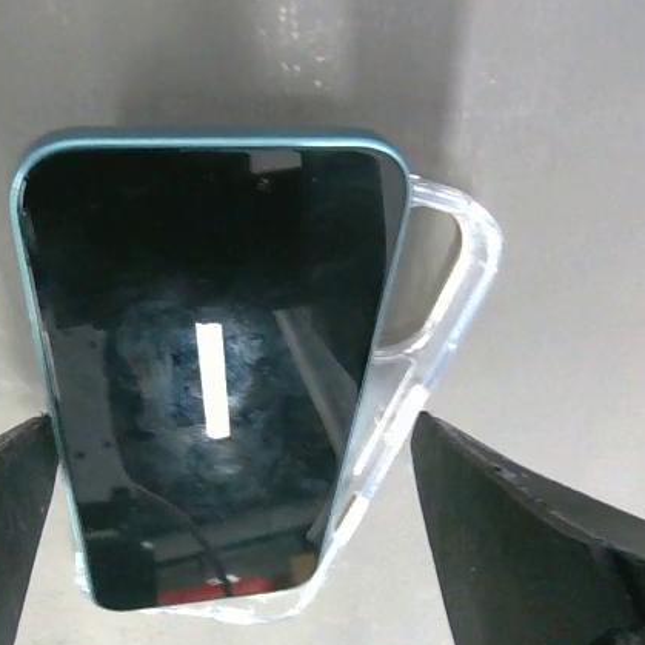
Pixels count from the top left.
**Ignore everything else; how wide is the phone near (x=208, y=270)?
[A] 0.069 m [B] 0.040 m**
[A] 0.069 m

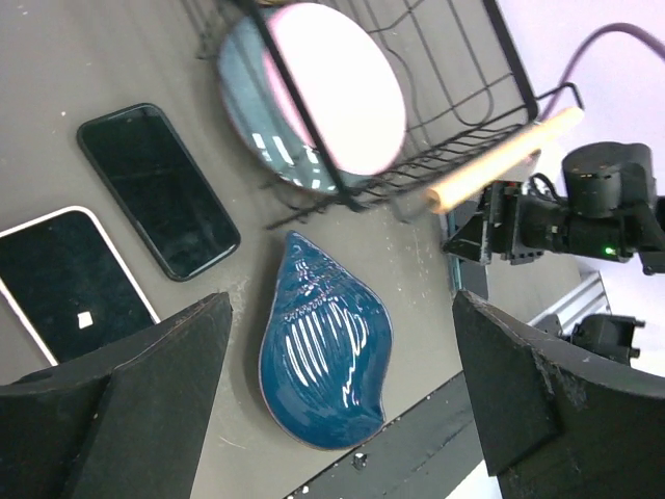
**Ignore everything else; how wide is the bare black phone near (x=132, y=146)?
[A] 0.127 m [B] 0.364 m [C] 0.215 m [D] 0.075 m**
[D] 0.075 m

